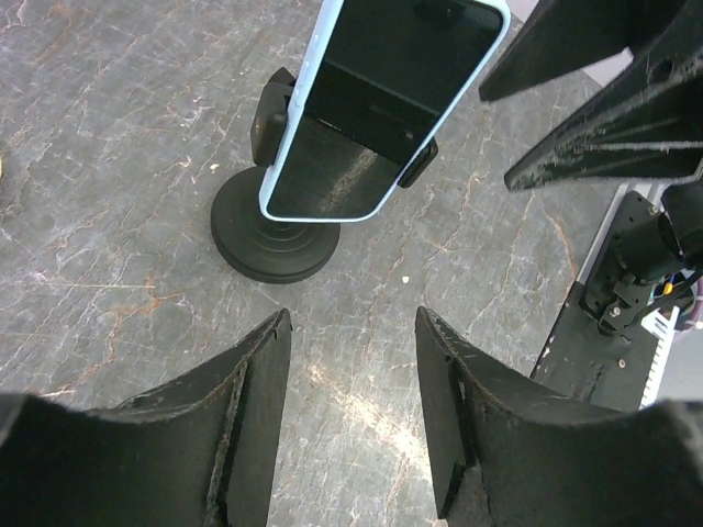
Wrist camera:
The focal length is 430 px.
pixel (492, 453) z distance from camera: 6.5 centimetres
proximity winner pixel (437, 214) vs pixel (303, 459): Pixel (303, 459)
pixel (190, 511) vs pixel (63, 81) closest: Pixel (190, 511)
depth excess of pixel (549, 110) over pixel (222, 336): 22.7 centimetres
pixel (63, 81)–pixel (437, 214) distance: 36.7 centimetres
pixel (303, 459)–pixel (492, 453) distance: 29.0 centimetres
